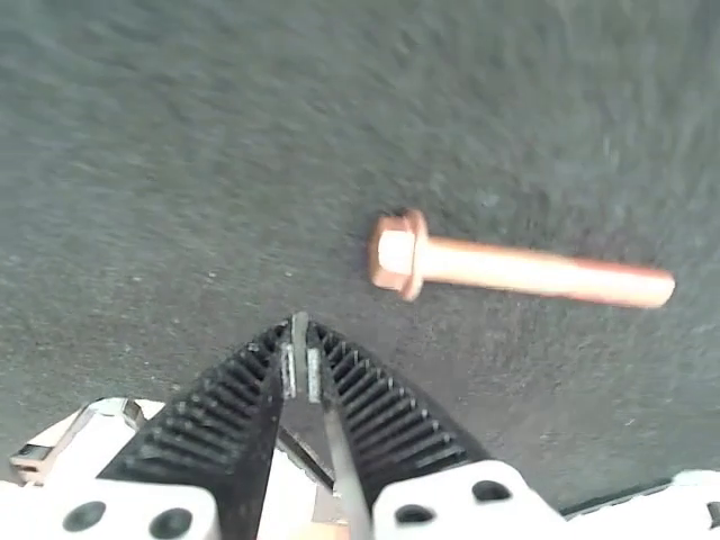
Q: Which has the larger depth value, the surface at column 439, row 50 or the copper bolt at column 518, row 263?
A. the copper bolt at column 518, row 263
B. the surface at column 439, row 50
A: A
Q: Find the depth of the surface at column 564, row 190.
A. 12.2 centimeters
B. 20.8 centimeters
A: A
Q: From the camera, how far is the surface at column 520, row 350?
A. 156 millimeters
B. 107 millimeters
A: A
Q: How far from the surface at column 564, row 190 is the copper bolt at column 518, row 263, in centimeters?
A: 2.1 centimeters
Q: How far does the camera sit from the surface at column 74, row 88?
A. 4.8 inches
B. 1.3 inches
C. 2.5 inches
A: A
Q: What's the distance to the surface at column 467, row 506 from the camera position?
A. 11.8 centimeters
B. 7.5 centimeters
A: B
